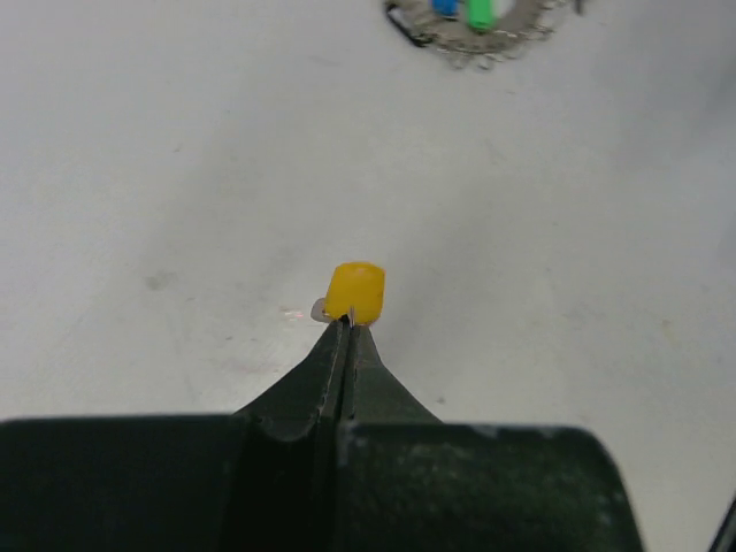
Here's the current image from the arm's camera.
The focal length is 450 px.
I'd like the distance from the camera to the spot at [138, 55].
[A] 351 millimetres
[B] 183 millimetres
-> A
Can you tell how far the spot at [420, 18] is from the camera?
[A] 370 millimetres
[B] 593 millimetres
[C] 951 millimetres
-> A
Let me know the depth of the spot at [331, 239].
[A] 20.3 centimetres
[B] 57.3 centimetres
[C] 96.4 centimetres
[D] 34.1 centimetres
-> D
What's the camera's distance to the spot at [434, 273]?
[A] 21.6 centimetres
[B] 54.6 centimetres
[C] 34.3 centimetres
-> C
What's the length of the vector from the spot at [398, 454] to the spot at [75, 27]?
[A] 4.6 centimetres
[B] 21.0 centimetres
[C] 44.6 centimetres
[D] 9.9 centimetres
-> C
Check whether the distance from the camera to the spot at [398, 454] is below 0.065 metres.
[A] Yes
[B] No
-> A
